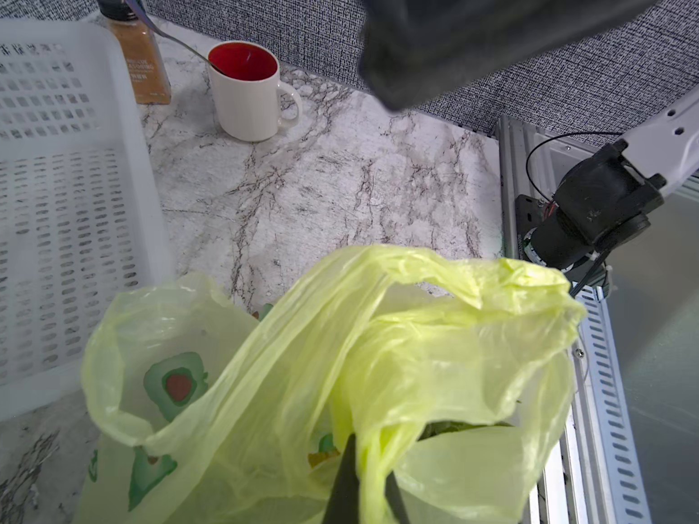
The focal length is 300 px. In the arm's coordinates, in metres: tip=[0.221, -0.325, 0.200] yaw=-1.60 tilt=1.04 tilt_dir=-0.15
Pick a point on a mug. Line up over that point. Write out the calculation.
Mug: at (245, 89)
Where the gripper would land: (312, 466)
Error right in the image ≈ -0.110 m
Error up in the image ≈ 0.351 m
Image right, in the arm's axes = (cos(yaw), sin(yaw)) = (cos(-1.60), sin(-1.60)) = (-0.029, -1.000)
Image up, in the arm's axes = (-sin(yaw), cos(yaw)) = (1.000, -0.029)
Move = error right × image right + error up × image up = -0.110 × (-0.029, -1.000) + 0.351 × (1.000, -0.029) = (0.354, 0.100) m
Goal = tip + move = (0.221, -0.325) + (0.354, 0.100) = (0.575, -0.225) m
Length of the move = √(0.354² + 0.100²) = 0.368 m
Lined up before moving (within 0.02 m)? 0.368 ≥ 0.02, so no
